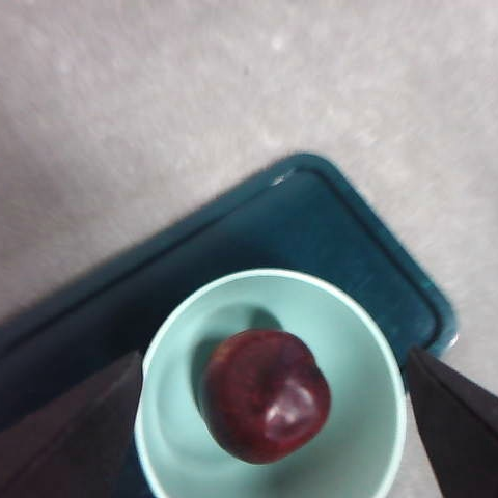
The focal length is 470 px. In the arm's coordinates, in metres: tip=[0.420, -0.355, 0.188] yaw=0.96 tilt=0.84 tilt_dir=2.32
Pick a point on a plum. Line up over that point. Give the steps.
Plum: at (266, 394)
Where the gripper would land: (229, 413)
Gap right in the image: about 0.014 m
Gap up in the image: about 0.008 m
Image right, in the arm's axes = (cos(yaw), sin(yaw)) = (cos(0.96), sin(0.96)) = (0.574, 0.819)
Image up, in the arm's axes = (-sin(yaw), cos(yaw)) = (-0.819, 0.574)
Move = gap right * image right + gap up * image up = 0.014 * (0.574, 0.819) + 0.008 * (-0.819, 0.574) = (0.001, 0.016) m
Goal = tip + move = (0.420, -0.355) + (0.001, 0.016) = (0.421, -0.339) m
Distance to move = sqrt(0.001^2 + 0.016^2) = 0.016 m
Already lined up (within 0.02 m)? 0.016 < 0.02, so yes
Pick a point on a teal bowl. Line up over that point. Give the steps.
Teal bowl: at (372, 416)
Where the gripper would land: (229, 413)
Gap right in the image: about 0.071 m
Gap up in the image: about 0.001 m
Image right, in the arm's axes = (cos(yaw), sin(yaw)) = (cos(0.96), sin(0.96)) = (0.574, 0.819)
Image up, in the arm's axes = (-sin(yaw), cos(yaw)) = (-0.819, 0.574)
Move = gap right * image right + gap up * image up = 0.071 * (0.574, 0.819) + 0.001 * (-0.819, 0.574) = (0.040, 0.059) m
Goal = tip + move = (0.420, -0.355) + (0.040, 0.059) = (0.460, -0.296) m
Distance to move = sqrt(0.040^2 + 0.059^2) = 0.071 m
Already lined up (within 0.02 m)? 0.071 >= 0.02, so no
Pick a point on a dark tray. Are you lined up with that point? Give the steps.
Dark tray: at (331, 229)
Where the gripper would land: (229, 413)
Gap right in the image: about 0.067 m
Gap up in the image: about 0.122 m
Image right, in the arm's axes = (cos(yaw), sin(yaw)) = (cos(0.96), sin(0.96)) = (0.574, 0.819)
Image up, in the arm's axes = (-sin(yaw), cos(yaw)) = (-0.819, 0.574)
Move = gap right * image right + gap up * image up = 0.067 * (0.574, 0.819) + 0.122 * (-0.819, 0.574) = (-0.061, 0.125) m
Goal = tip + move = (0.420, -0.355) + (-0.061, 0.125) = (0.359, -0.230) m
Distance to move = sqrt((-0.061)^2 + 0.125^2) = 0.139 m
Lined up (within 0.02 m)? 0.139 >= 0.02, so no
